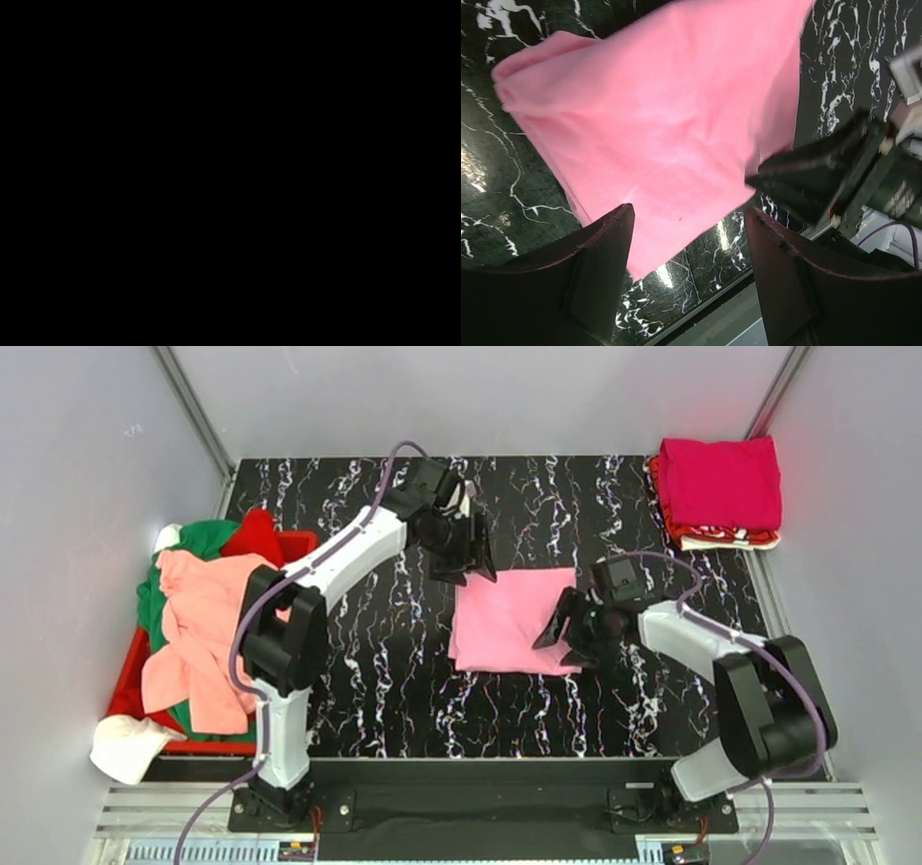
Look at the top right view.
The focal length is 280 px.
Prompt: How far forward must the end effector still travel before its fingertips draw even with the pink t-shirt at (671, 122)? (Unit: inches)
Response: approx. 3.9 in

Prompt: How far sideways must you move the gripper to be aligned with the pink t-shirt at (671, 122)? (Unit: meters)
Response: left: 0.016 m

